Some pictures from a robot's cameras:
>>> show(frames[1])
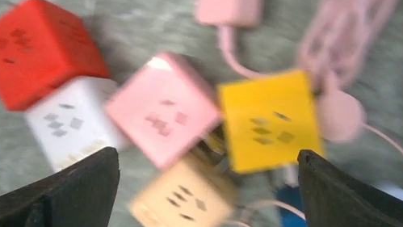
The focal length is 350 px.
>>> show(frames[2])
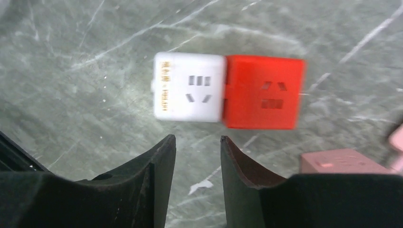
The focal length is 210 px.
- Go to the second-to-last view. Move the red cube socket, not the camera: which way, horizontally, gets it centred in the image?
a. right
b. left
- a.
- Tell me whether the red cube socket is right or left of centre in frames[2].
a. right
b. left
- a.
